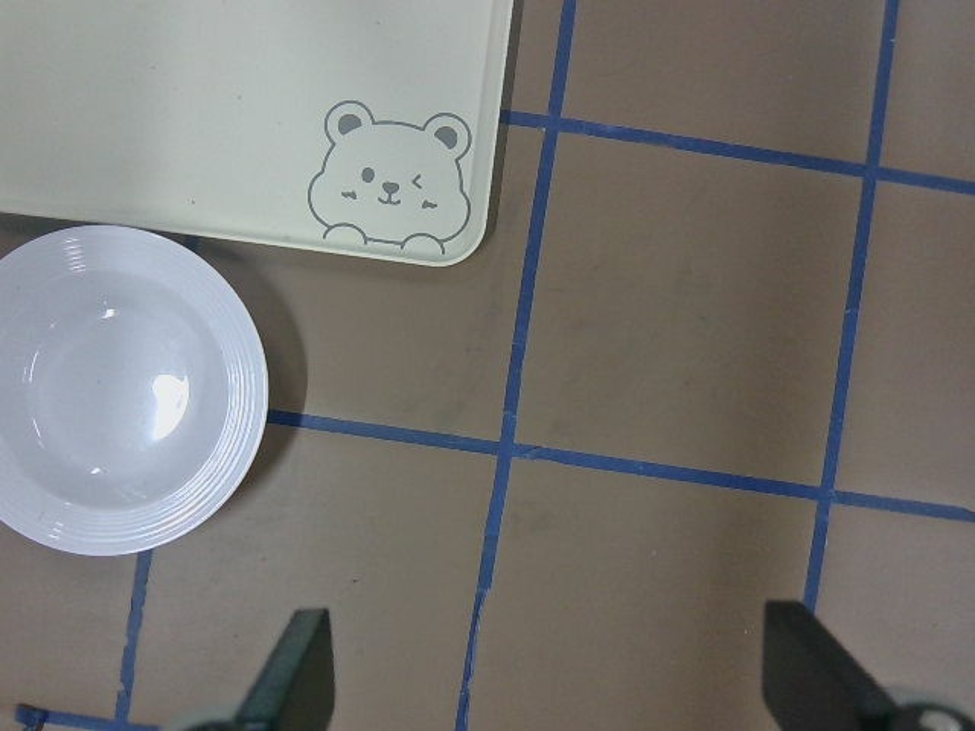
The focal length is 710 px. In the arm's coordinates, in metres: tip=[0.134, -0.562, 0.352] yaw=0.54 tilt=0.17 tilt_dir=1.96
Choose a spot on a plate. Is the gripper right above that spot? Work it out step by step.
Plate: at (115, 390)
Spot straight below the gripper: (497, 473)
Gap right in the picture ~ -0.271 m
Gap up in the picture ~ 0.066 m
Picture right, in the arm's axes = (cos(yaw), sin(yaw)) = (cos(0.54), sin(0.54)) = (0.858, 0.514)
Picture up, in the arm's axes = (-sin(yaw), cos(yaw)) = (-0.514, 0.858)
Move = gap right * picture right + gap up * picture up = -0.271 * (0.858, 0.514) + 0.066 * (-0.514, 0.858) = (-0.266, -0.083) m
Goal = tip + move = (0.134, -0.562) + (-0.266, -0.083) = (-0.132, -0.645) m
Length of the move = sqrt((-0.266)**2 + (-0.083)**2) = 0.279 m
Lined up (within 0.02 m)? 0.279 >= 0.02, so no
